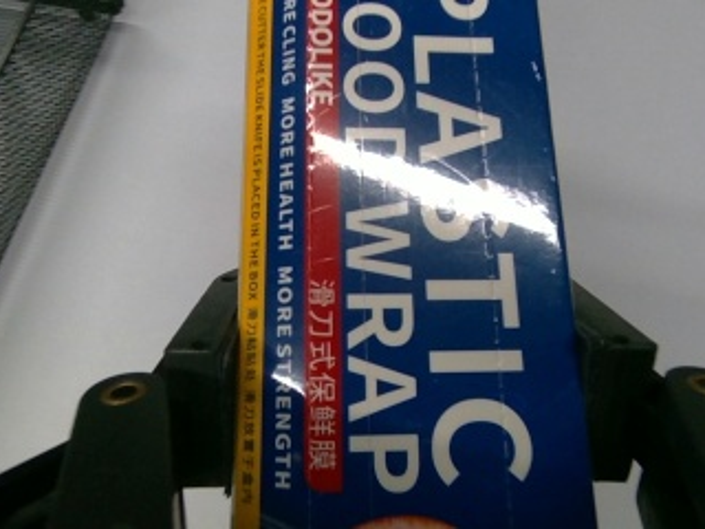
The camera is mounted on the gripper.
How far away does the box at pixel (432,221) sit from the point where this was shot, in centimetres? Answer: approximately 8.0 centimetres
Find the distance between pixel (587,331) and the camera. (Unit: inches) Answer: approximately 3.0 inches
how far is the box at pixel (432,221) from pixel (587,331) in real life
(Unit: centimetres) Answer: approximately 3.0 centimetres
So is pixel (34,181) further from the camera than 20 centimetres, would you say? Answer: yes
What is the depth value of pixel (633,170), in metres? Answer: approximately 0.232 metres
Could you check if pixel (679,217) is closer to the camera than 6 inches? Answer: no
